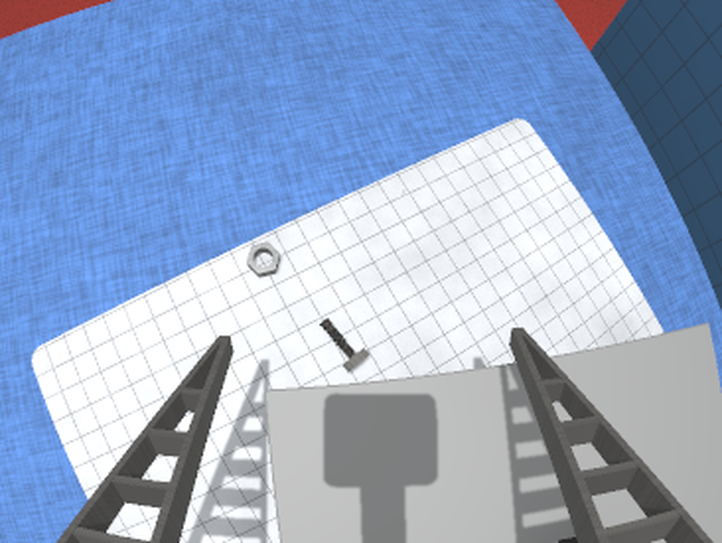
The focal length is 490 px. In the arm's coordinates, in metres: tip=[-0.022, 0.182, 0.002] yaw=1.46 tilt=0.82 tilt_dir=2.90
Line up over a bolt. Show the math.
Bolt: pixel (344, 346)
Going straight down, the gripper lands at: (350, 362)
Offset right in the image ~ -0.003 m
Offset up in the image ~ 0.009 m
Image right, in the arm's axes = (cos(yaw), sin(yaw)) = (cos(1.46), sin(1.46)) = (0.111, 0.994)
Image up, in the arm's axes = (-sin(yaw), cos(yaw)) = (-0.994, 0.111)
Move = offset right * image right + offset up * image up = -0.003 * (0.111, 0.994) + 0.009 * (-0.994, 0.111) = (-0.009, -0.002) m
Goal = tip + move = (-0.022, 0.182) + (-0.009, -0.002) = (-0.031, 0.180) m
Distance to move = sqrt((-0.009)**2 + (-0.002)**2) = 0.009 m
Lined up already (within 0.02 m)? 0.009 < 0.02, so yes
